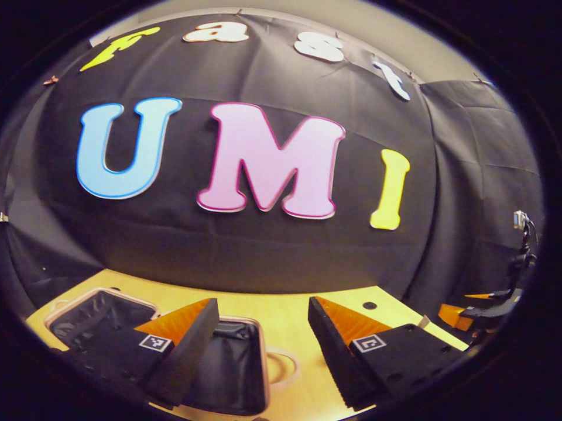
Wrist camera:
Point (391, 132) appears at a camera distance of 52 cm.
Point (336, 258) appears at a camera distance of 53 cm.
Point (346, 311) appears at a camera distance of 11 cm.
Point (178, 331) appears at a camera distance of 7 cm.
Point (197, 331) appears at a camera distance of 8 cm.
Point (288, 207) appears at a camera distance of 47 cm.
